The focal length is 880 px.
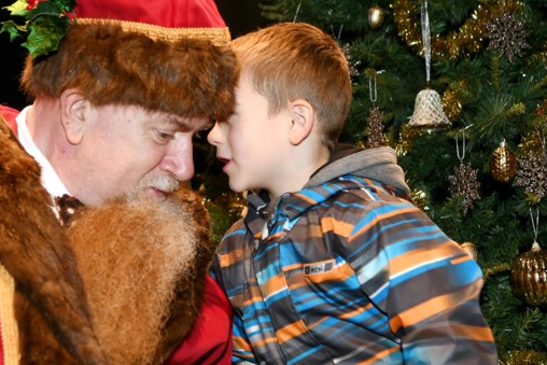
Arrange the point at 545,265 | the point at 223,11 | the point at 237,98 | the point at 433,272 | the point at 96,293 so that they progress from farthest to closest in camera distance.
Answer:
1. the point at 223,11
2. the point at 545,265
3. the point at 237,98
4. the point at 433,272
5. the point at 96,293

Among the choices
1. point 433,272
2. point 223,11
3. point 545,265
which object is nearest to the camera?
point 433,272

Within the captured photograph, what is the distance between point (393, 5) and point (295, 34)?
74cm

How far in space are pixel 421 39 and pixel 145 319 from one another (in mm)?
1617

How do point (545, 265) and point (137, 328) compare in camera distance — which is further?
point (545, 265)

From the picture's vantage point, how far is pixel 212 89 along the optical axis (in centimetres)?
180

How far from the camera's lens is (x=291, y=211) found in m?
2.12

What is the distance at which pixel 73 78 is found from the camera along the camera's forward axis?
1758 mm

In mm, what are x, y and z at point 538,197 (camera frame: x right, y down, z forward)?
(816, 48, 2790)

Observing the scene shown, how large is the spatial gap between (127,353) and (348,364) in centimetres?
59

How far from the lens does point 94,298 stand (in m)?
1.59

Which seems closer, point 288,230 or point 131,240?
point 131,240

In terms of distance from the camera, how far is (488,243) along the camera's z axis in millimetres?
2978

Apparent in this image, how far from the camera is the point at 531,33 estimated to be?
9.72 feet

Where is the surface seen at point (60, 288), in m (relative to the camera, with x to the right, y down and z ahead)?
(-0.37, 0.18, 1.51)

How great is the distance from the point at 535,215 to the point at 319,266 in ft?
3.89

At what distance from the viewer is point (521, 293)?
280cm

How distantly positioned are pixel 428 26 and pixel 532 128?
459 millimetres

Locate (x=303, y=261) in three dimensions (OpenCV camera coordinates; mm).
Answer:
(68, 182, 2047)

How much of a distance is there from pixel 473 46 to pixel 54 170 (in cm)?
156

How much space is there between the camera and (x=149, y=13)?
5.83 feet

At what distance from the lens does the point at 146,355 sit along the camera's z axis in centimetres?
162

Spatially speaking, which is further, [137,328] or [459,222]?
[459,222]
